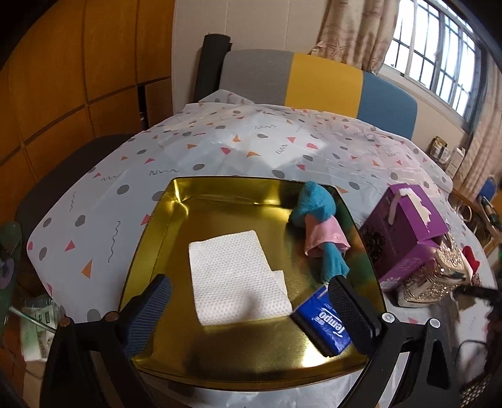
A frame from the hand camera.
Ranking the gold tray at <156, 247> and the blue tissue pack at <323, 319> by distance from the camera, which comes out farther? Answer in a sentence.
The gold tray, it's more distant.
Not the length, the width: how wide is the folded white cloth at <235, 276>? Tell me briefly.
Probably around 11.1 centimetres.
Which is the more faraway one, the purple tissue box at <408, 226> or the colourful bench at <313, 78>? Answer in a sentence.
The colourful bench is more distant.
